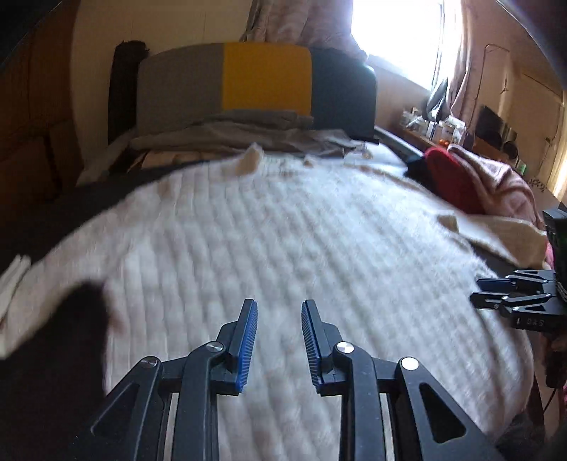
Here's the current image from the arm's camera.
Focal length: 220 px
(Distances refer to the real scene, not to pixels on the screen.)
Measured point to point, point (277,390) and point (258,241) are 137 millimeters apart.
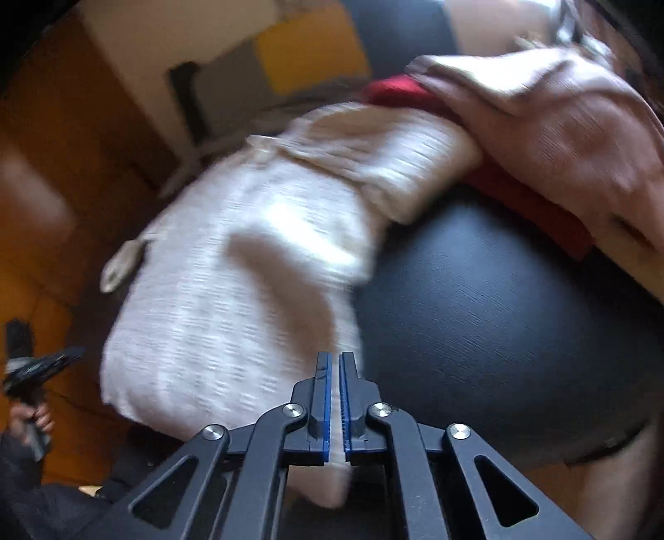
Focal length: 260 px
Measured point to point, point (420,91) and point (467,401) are 336 millimeters apart.
